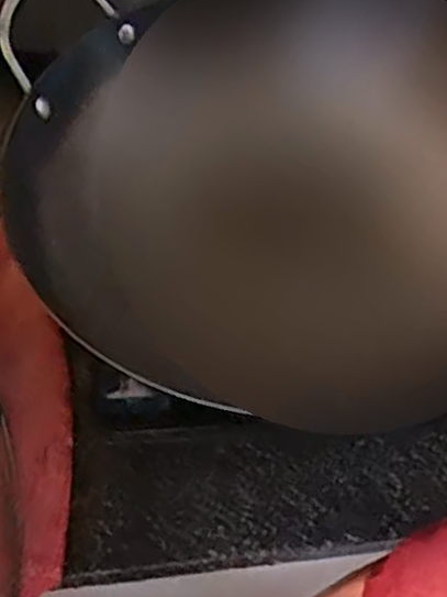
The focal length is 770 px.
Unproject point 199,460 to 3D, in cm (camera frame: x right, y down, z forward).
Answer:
(-1.6, 10.6, 50.4)

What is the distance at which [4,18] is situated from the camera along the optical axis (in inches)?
19.26

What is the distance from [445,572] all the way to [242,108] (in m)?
0.337

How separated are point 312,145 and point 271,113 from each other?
39 mm

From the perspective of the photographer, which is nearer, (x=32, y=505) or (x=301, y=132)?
(x=32, y=505)

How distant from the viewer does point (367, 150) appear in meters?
0.550

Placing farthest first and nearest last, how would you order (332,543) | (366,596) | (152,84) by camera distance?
1. (152,84)
2. (332,543)
3. (366,596)

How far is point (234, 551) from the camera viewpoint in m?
0.471

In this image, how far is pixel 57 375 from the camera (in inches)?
20.63

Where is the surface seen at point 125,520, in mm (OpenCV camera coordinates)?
(-61, 140, 484)

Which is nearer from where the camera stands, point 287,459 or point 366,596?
point 366,596

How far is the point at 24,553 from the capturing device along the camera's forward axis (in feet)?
1.527

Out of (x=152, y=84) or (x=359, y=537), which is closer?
(x=359, y=537)

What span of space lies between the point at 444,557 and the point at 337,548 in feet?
0.405

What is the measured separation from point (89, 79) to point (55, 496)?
0.275 metres

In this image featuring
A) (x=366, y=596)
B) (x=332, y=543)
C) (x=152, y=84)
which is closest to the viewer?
(x=366, y=596)

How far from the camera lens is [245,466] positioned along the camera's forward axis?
500mm

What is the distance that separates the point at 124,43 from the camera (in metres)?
0.553

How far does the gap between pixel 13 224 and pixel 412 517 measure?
30.3 cm

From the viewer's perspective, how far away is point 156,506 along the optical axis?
0.488 metres

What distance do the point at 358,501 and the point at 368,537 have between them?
0.023 m

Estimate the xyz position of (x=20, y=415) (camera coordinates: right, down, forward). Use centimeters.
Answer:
(-13.3, 7.7, 50.9)

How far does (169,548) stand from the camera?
473 mm
